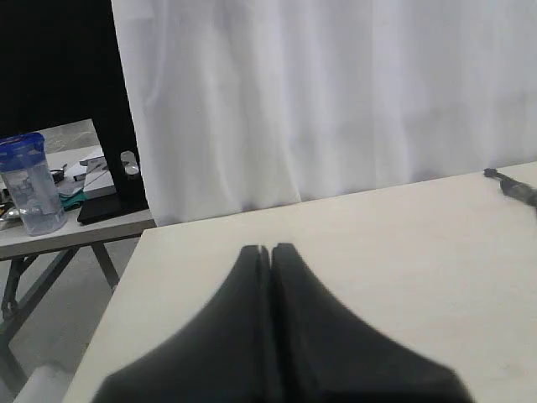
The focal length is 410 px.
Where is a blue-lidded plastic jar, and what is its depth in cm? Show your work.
Location: (29, 184)
Edges: (16, 136), (43, 233)
Size in the image = √((43 − 16)² + (233 − 136)²) = 101 px
True size ≈ 18.2 cm
Depth = focal length × true size / size in the image = 410 × 18.2 / 101 = 73.9 cm
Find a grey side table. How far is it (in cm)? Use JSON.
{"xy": [75, 227], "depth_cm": 76.5}
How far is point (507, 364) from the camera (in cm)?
35.7
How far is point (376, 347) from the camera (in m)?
0.07
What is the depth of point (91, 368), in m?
0.44
